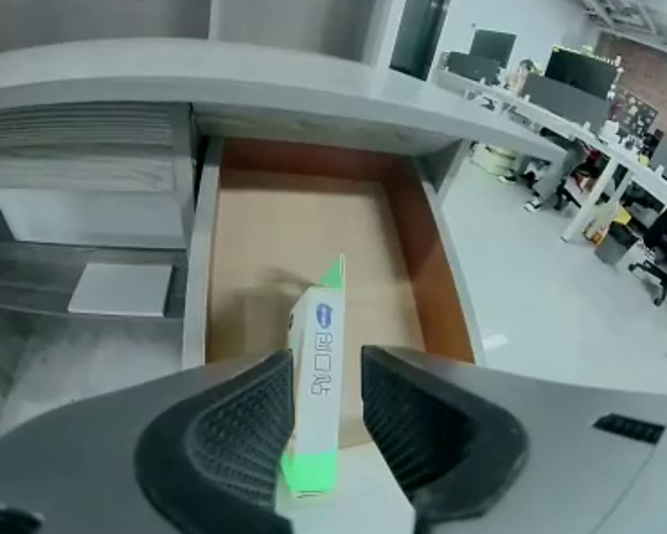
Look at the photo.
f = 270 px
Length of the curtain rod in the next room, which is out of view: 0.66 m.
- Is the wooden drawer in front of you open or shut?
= Open
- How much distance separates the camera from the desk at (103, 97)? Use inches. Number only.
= 3.2
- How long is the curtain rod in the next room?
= The curtain rod in the next room is 0.66 m long.
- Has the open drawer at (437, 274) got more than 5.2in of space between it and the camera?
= yes
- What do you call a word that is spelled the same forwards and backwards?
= A palindrome
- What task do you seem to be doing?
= Putting a box into a drawer, or taking it out
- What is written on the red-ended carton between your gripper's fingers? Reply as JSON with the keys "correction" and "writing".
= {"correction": "The carton's ends are green, not red.", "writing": "Chinese characters, with a small blue logo above them"}
